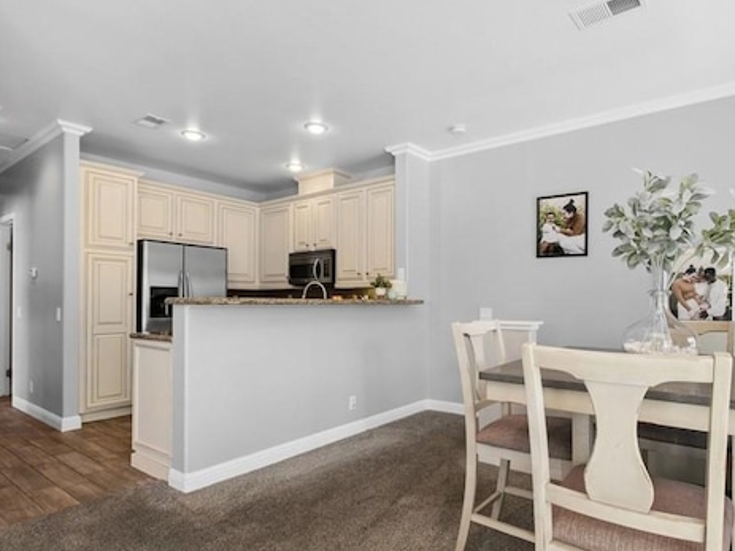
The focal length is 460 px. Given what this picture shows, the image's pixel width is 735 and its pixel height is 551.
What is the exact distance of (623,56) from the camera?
2616mm

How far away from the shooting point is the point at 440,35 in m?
2.55

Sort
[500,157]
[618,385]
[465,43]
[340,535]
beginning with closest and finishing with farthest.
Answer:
[618,385] → [340,535] → [465,43] → [500,157]

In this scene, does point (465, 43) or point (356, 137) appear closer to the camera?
point (465, 43)

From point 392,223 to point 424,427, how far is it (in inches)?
75.3

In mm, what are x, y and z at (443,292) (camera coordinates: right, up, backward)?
(758, -172, -4407)

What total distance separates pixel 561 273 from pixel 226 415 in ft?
8.86

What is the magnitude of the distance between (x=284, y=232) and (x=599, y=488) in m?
4.89

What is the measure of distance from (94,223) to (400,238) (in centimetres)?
276

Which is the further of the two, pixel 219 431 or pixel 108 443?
pixel 108 443

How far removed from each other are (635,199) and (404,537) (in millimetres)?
1781

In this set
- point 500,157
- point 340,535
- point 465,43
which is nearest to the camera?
point 340,535

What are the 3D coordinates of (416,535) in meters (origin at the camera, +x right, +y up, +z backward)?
(0.23, -1.21, -2.08)

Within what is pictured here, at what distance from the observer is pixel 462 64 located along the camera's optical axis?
9.32 ft

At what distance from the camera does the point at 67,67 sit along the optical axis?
3.16m

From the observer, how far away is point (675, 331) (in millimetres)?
1721

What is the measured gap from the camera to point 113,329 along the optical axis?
181 inches

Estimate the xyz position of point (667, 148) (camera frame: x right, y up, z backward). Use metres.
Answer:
(2.18, 0.92, -3.14)

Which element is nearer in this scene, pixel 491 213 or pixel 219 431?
pixel 219 431

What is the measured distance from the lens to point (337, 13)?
2429 millimetres

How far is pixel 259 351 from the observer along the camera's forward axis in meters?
3.09

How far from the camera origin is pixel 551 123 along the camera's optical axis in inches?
145

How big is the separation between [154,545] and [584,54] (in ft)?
11.1
